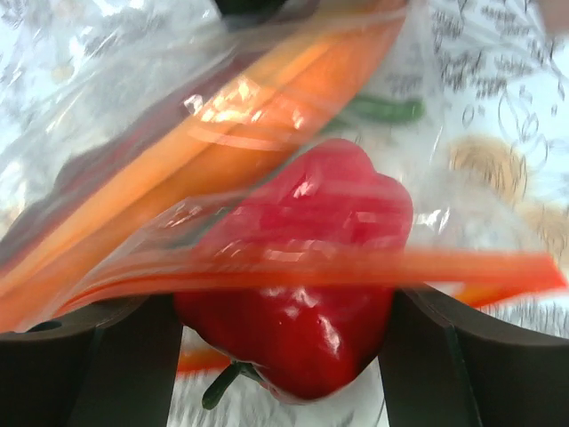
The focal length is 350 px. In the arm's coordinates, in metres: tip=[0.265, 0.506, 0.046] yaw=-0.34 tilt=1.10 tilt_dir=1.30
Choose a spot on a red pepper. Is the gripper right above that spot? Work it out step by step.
Red pepper: at (305, 342)
Spot straight below the gripper: (281, 262)
Gap right in the picture ≈ 0.014 m
Gap up in the picture ≈ -0.026 m
Picture right, in the arm's axes = (cos(yaw), sin(yaw)) = (cos(-0.34), sin(-0.34)) = (0.943, -0.333)
Picture up, in the arm's axes = (-sin(yaw), cos(yaw)) = (0.333, 0.943)
Move = gap right · picture right + gap up · picture up = 0.014 · (0.943, -0.333) + (-0.026) · (0.333, 0.943) = (0.005, -0.029) m
New position = tip + move = (0.265, 0.506) + (0.005, -0.029) = (0.270, 0.477) m
Length of the move = √(0.005² + (-0.029)²) = 0.029 m
Lined up (within 0.02 m)? 0.029 ≥ 0.02, so no
